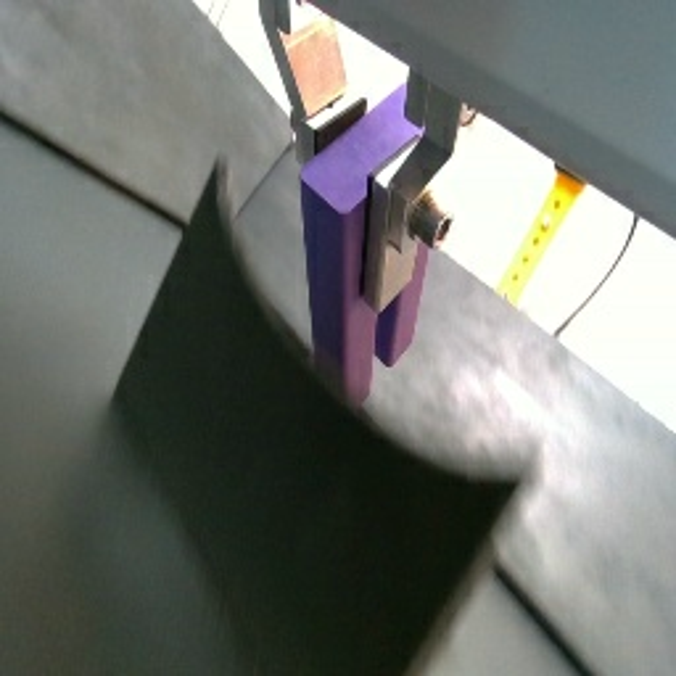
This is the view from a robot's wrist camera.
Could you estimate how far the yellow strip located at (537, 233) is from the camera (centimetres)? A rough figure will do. About 49 centimetres from the camera.
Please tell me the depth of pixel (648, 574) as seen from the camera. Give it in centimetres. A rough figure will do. About 28 centimetres.
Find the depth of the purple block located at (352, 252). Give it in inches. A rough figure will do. Close to 5 inches.
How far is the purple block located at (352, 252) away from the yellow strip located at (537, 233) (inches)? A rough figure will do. Just about 17 inches.
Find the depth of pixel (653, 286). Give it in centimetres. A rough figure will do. It's roughly 52 centimetres from the lens.
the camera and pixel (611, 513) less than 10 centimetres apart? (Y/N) N
